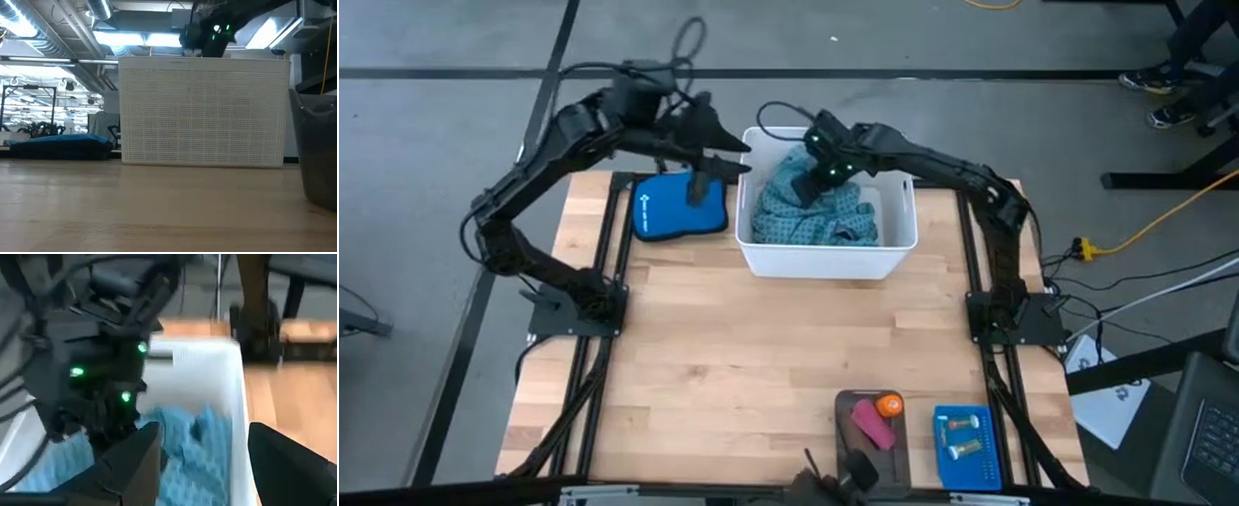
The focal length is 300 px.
[request] Estimate the distance from the camera to the spot at pixel (83, 480).
[A] 64 millimetres
[B] 41 millimetres
[C] 27 millimetres
[reply] [A] 64 millimetres
[request] Next, the distance between the spot at pixel (134, 454) and the spot at pixel (267, 332).
[A] 1231 millimetres
[B] 1772 millimetres
[C] 855 millimetres
[D] 594 millimetres
[reply] [D] 594 millimetres
[request] How far away does the spot at pixel (134, 454) sit from the point where this was shot?
[A] 49 millimetres
[B] 77 millimetres
[C] 31 millimetres
[D] 123 millimetres
[reply] [B] 77 millimetres
[request] The spot at pixel (137, 440) is how far from the spot at pixel (310, 352)?
[A] 4343 millimetres
[B] 2339 millimetres
[C] 1259 millimetres
[D] 678 millimetres
[reply] [D] 678 millimetres
[request] The spot at pixel (310, 352) — depth?
[A] 1250 millimetres
[B] 361 millimetres
[C] 672 millimetres
[reply] [C] 672 millimetres
